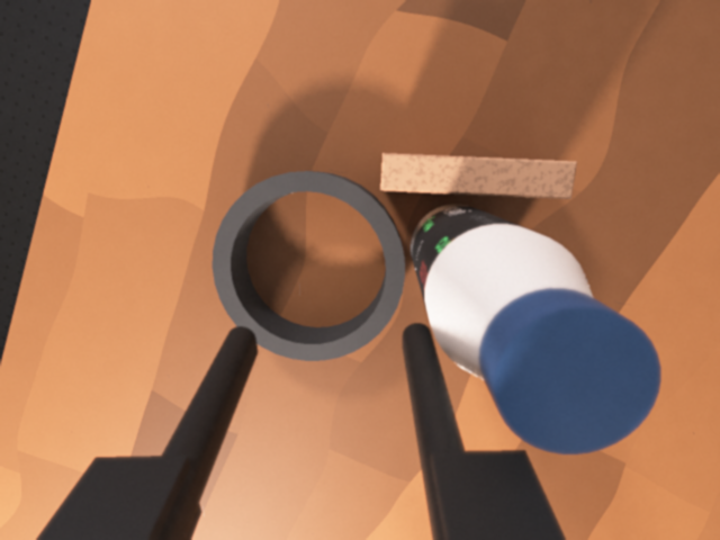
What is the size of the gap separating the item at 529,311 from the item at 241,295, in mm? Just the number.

4

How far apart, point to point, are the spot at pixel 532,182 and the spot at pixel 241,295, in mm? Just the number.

145

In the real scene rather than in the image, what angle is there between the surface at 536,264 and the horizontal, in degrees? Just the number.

72

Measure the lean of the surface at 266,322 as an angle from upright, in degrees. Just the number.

1

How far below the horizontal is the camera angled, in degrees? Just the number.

76

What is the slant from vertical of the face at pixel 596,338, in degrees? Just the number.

90

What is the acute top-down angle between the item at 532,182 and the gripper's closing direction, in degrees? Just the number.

4

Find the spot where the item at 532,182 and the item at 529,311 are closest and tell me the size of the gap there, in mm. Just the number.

7

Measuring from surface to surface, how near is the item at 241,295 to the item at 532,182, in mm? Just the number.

6

